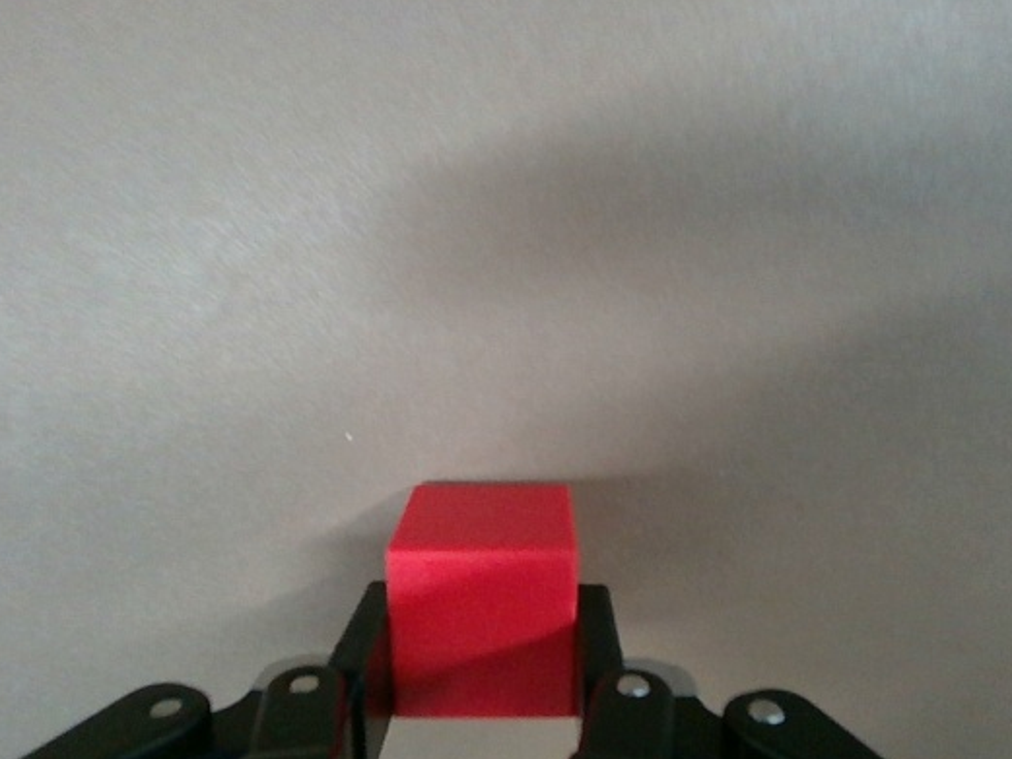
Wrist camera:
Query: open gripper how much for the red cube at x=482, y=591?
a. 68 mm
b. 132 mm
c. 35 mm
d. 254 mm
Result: c
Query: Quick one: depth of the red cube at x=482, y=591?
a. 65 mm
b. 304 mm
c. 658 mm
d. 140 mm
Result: d
